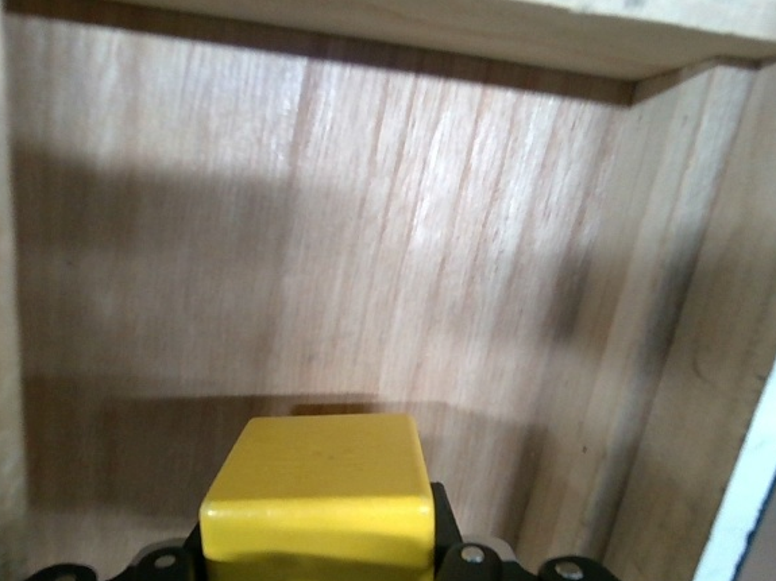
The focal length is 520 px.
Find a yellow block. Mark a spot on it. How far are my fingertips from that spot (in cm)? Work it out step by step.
Where the fingertips would meet: pixel (332, 507), depth ~ 16.4 cm
Yellow block: pixel (319, 510), depth ~ 10.8 cm
Ahead = object depth - fingertip depth = 10.8 - 16.4 = -5.6 cm
Right of the fingertips ~ 0.1 cm
Down from the fingertips ~ -2.0 cm
Straight-line distance = sqrt(ahead**2 + right**2 + down**2) = sqrt((-5.6)**2 + 0.1**2 + (-2.0)**2) = 5.9 cm
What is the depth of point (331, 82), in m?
0.15
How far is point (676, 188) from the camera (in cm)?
13.1
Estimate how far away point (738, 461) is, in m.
0.11
